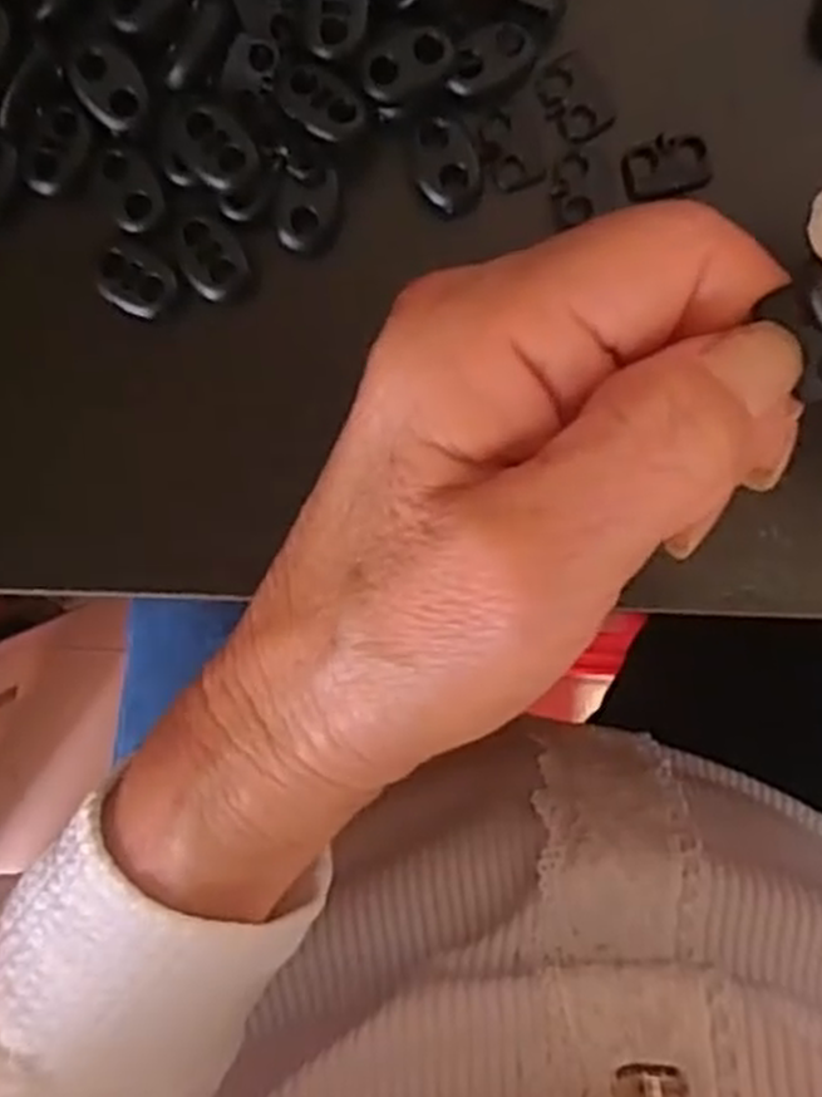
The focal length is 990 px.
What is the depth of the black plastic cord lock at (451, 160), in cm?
21.6
